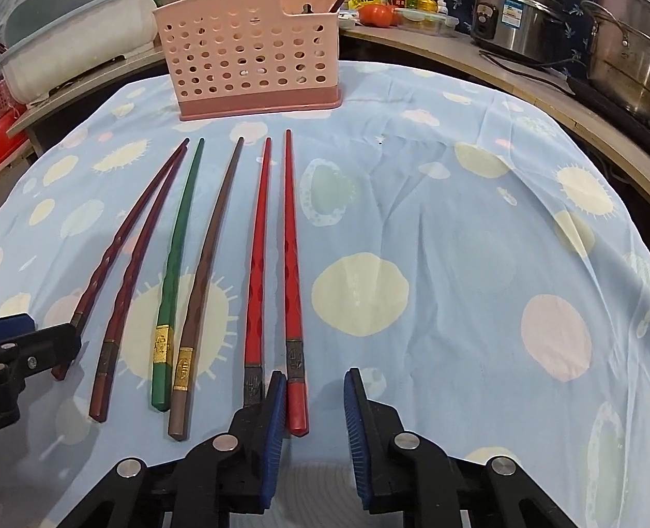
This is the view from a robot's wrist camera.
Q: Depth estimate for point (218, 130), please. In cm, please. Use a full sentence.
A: The range from the camera to point (218, 130) is 28.2 cm.
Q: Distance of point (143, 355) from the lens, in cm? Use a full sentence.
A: Point (143, 355) appears at a camera distance of 13.0 cm.
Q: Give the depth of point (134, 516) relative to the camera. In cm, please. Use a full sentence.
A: In this image, the depth of point (134, 516) is roughly 4.2 cm.
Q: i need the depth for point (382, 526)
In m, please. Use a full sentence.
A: Point (382, 526) appears at a camera distance of 0.083 m.
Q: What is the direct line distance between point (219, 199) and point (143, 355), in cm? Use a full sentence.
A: The estimated distance from point (143, 355) to point (219, 199) is 11.3 cm.
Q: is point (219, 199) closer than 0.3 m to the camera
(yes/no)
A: yes
